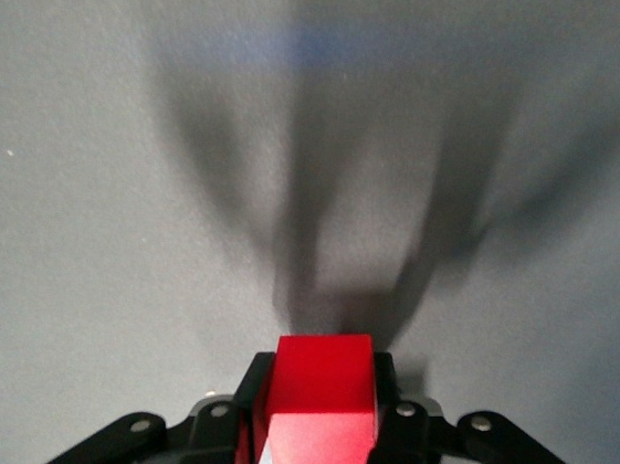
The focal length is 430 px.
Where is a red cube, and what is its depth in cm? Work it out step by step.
Pixel: (321, 408)
Opposite edges: (266, 406), (376, 406)
Apparent size = 376 − 266 = 110 px
True size ≈ 3.2 cm
Distance from the camera = focal length × true size / apparent size = 430 × 3.2 / 110 = 12.5 cm
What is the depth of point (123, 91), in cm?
10.8
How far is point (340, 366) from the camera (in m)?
0.138
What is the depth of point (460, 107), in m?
0.110
